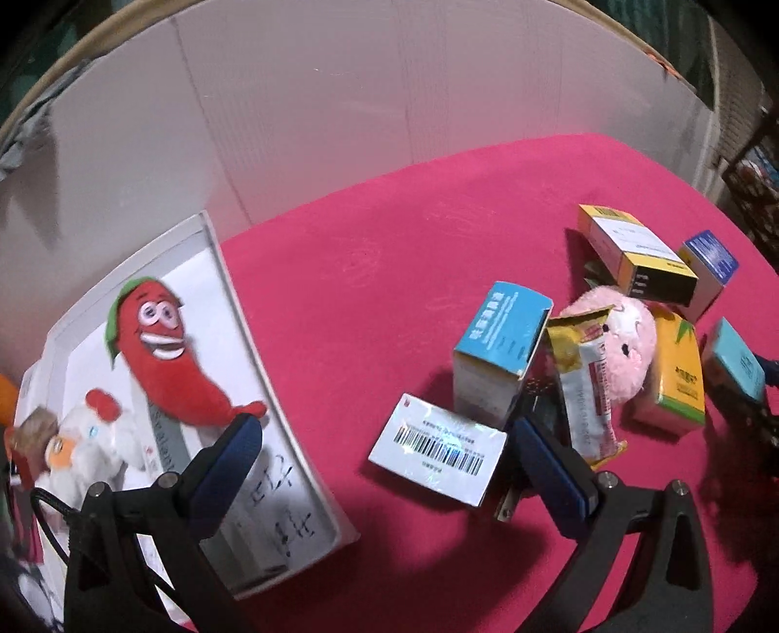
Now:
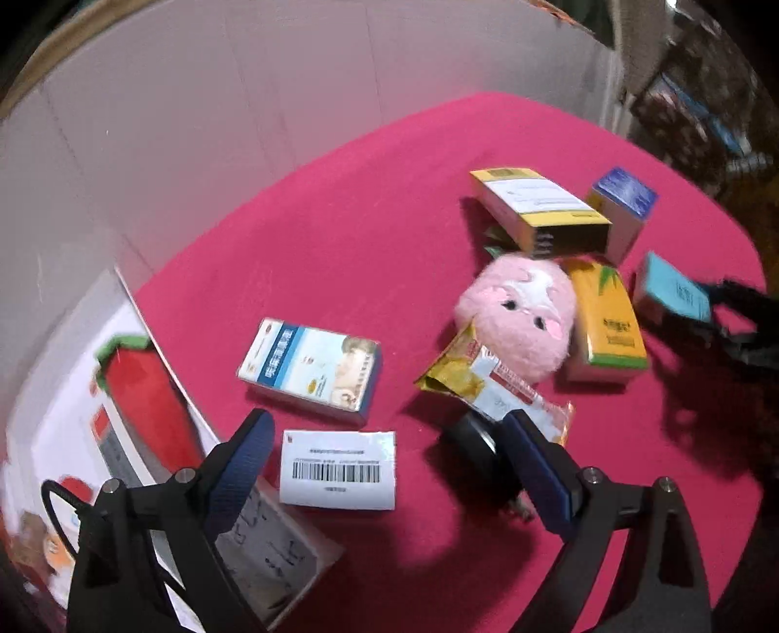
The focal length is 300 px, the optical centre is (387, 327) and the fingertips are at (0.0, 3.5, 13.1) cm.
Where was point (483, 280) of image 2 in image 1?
[582, 302]
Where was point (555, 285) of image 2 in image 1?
[642, 321]
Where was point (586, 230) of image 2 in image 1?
[677, 279]
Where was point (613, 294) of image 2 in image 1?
[687, 346]
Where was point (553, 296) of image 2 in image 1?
[639, 331]
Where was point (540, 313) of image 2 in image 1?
[627, 341]
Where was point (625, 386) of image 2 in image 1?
[679, 439]
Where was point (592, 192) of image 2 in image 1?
[684, 248]
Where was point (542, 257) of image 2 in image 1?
[634, 295]
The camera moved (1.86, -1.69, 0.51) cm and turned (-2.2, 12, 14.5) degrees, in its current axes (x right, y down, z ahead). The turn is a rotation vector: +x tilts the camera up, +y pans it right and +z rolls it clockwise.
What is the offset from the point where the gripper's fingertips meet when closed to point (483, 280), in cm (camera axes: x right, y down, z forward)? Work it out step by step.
Match in image 1: (582, 302)
Lens distortion: too large to triangulate
Estimated depth ≈ 15.6 cm
Right of the camera ≈ 5.2 cm
Down from the camera ≈ -2.6 cm
From the fingertips = (right, down, depth) − fingertips = (5.2, -2.6, 15.6) − (0.0, 3.5, 13.1) = (5.2, -6.1, 2.5) cm
Would closing now pinch that exact spot? no
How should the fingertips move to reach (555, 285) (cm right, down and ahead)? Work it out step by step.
Match in image 1: (642, 321)
Lens distortion: too large to triangulate
Estimated depth ≈ 14.6 cm
Right of the camera ≈ 9.3 cm
Down from the camera ≈ -2.3 cm
From the fingertips = (right, down, depth) − fingertips = (9.3, -2.3, 14.6) − (0.0, 3.5, 13.1) = (9.3, -5.8, 1.5) cm
Would closing now pinch that exact spot? no
